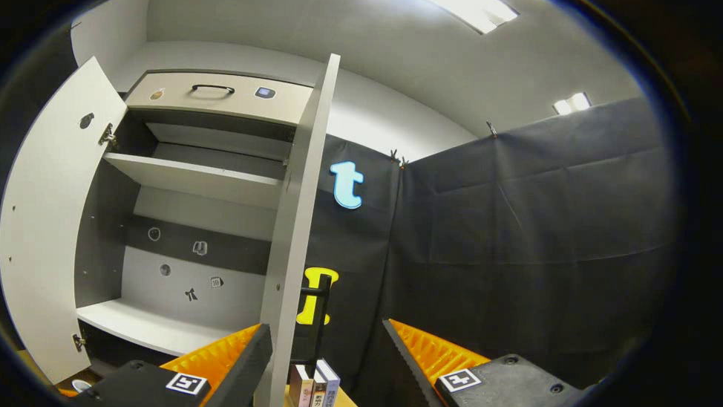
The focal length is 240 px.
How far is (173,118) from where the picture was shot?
44.0 centimetres

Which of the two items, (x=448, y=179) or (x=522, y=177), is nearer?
(x=522, y=177)

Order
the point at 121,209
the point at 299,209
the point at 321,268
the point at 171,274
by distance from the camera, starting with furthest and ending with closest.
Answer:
the point at 321,268 → the point at 171,274 → the point at 121,209 → the point at 299,209

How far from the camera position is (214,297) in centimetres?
58.3

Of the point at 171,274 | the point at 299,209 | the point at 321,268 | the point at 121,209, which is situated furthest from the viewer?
the point at 321,268

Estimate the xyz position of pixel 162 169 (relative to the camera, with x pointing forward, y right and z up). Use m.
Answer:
(0.399, -0.443, 0.098)

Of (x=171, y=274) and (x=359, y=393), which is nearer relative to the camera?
(x=171, y=274)

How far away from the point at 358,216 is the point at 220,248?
0.771 metres

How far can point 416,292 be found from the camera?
1.033m

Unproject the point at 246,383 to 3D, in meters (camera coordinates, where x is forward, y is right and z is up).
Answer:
(0.071, -0.049, -0.096)

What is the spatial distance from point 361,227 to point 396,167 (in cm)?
55.9

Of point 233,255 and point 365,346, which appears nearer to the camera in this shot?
point 233,255

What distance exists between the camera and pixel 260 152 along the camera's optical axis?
69.5 centimetres

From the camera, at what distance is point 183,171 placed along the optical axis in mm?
408

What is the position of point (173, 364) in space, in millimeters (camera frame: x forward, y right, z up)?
(57, -81, -83)

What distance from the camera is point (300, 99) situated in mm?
559

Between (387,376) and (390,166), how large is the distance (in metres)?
1.390

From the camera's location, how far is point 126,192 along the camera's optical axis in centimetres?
44.6

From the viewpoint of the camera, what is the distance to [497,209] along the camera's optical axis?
2.855 feet

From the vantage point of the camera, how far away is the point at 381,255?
1.291 m

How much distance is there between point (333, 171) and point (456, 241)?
74.6 centimetres

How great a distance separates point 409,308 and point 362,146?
1088 mm

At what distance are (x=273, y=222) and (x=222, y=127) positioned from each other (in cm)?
38.9
